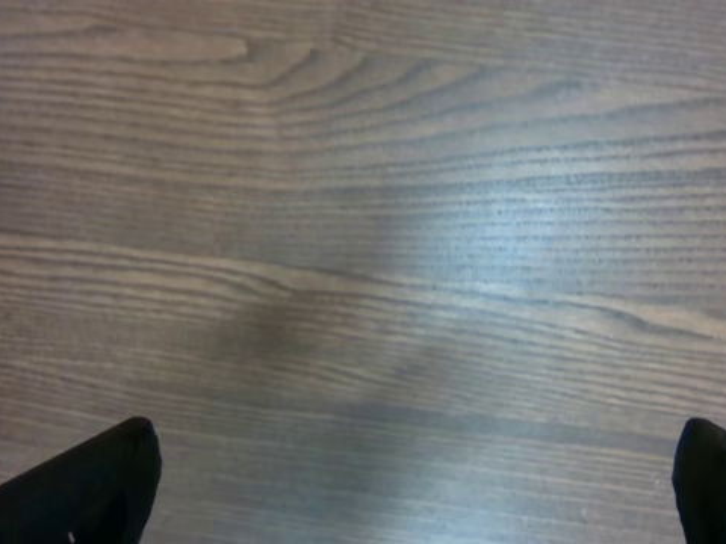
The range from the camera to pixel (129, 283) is 28.7 cm.
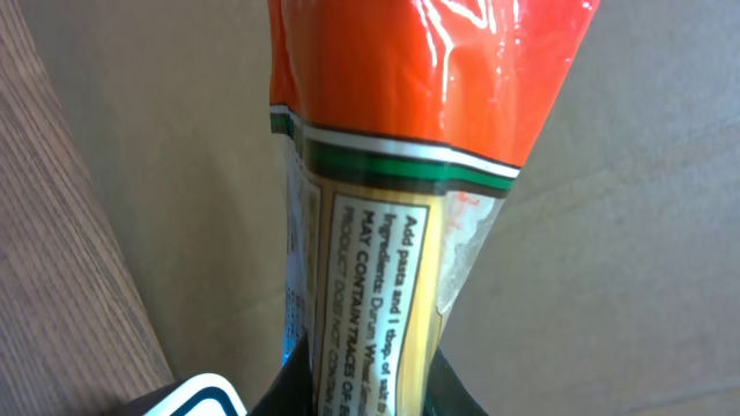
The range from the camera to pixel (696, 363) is 23.4 cm.
